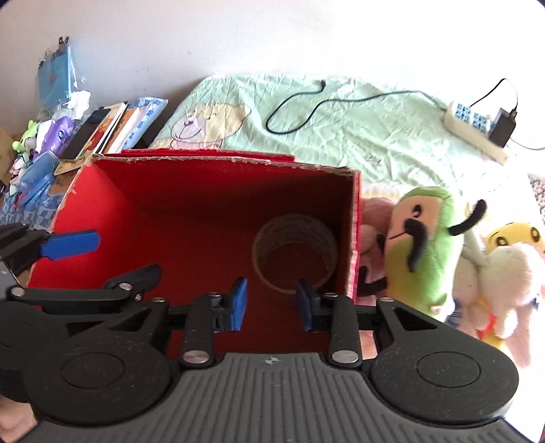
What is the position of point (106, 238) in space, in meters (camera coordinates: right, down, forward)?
(-0.182, 0.020, 0.240)

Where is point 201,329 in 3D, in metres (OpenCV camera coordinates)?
(-0.020, 0.032, 0.067)

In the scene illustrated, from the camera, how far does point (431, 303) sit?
0.459ft

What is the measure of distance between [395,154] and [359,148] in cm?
5.7

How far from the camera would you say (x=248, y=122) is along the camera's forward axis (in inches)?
16.18

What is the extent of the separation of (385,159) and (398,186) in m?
0.051

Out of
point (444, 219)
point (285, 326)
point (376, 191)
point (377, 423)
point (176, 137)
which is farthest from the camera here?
point (176, 137)

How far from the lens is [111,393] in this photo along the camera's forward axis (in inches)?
1.42

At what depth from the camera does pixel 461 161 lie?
1.064ft

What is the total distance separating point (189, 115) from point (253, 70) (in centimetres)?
16.1

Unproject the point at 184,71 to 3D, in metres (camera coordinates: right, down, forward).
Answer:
(-0.191, -0.334, 0.476)

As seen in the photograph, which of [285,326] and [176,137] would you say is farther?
[176,137]

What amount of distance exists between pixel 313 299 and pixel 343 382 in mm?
52

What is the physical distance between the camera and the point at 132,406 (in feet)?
0.113

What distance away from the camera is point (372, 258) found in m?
0.212

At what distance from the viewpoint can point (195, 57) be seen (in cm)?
44.4

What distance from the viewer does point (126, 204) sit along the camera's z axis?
10.45 inches

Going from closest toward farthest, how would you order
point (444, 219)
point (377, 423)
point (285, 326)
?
point (377, 423)
point (444, 219)
point (285, 326)

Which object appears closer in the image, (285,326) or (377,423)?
(377,423)

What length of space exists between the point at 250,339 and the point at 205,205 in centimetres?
14.0

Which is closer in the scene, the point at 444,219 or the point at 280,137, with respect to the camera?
the point at 444,219

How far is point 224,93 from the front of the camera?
1.552 feet

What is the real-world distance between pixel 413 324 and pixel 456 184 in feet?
1.131
